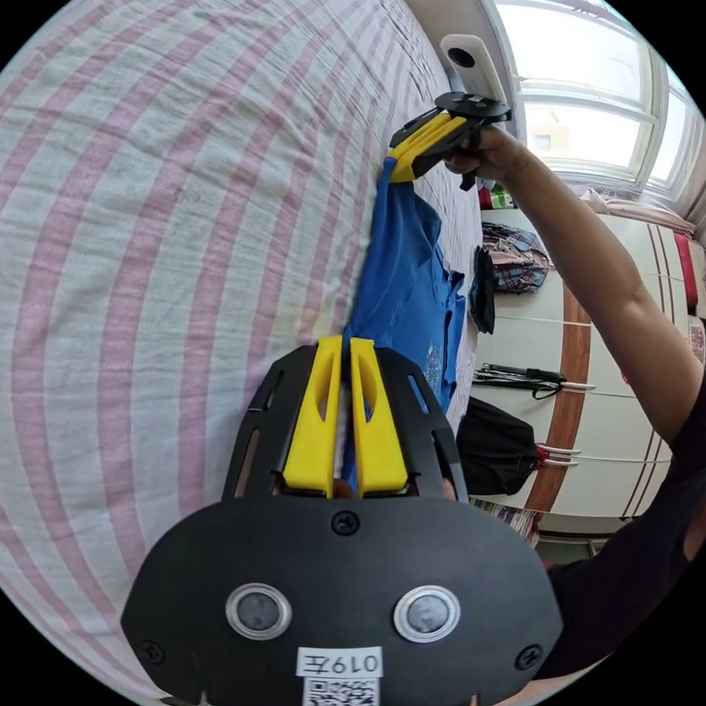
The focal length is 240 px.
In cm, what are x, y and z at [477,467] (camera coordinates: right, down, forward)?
(179.7, 165.8, 298.5)

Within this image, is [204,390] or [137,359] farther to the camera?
[204,390]

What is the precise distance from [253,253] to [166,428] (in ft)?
0.63

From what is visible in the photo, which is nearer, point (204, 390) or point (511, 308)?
point (204, 390)

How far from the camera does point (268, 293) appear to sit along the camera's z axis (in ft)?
0.82

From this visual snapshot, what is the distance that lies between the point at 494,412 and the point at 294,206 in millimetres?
3587

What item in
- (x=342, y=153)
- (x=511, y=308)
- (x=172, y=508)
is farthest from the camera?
(x=511, y=308)

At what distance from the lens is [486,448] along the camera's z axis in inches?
115.79

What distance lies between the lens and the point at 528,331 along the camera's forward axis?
305.5 centimetres

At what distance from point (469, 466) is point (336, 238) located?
3.67m

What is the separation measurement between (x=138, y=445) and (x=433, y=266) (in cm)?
79.0

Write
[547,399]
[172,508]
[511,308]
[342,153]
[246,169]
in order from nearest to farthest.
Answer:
[172,508] → [246,169] → [342,153] → [547,399] → [511,308]

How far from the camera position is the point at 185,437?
177 millimetres

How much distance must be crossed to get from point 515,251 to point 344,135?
11.863ft

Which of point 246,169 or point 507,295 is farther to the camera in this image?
point 507,295

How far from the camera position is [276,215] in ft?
0.79

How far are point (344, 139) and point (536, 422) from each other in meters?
3.98

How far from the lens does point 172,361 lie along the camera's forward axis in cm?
16.5

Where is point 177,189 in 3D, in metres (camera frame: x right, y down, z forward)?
(-0.148, -0.138, 0.138)

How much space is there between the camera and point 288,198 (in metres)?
0.25

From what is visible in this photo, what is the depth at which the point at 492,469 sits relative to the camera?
9.402 feet

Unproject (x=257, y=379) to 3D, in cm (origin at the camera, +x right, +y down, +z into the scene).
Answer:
(-10.4, 3.0, 24.8)

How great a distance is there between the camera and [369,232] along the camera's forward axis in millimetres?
413
